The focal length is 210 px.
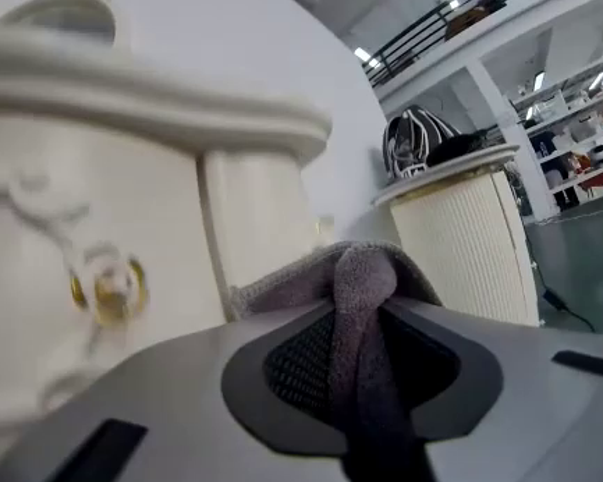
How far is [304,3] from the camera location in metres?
2.656

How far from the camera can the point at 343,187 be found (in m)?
0.786

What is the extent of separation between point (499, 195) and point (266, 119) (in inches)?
23.38

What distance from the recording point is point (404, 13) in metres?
2.233

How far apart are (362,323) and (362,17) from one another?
543.3 centimetres

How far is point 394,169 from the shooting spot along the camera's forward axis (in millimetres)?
746

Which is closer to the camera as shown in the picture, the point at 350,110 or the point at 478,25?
the point at 350,110

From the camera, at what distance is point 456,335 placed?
59 millimetres

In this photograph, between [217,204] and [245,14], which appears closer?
[217,204]

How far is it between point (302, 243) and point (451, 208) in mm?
488

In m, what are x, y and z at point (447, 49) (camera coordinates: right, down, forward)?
(1.933, -2.653, 1.688)

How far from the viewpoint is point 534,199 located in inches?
60.77

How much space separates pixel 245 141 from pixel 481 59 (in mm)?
3605

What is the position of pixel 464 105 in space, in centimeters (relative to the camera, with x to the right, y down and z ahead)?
(286.1, -238.8, 251.2)

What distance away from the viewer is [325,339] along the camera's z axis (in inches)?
3.95

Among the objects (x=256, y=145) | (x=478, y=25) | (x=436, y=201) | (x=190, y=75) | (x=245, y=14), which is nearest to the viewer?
(x=190, y=75)

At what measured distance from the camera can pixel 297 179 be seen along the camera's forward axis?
12.9 cm

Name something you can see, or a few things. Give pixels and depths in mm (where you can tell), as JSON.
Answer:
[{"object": "gold knob", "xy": [107, 291]}, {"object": "cloth", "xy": [359, 280], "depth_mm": 101}]
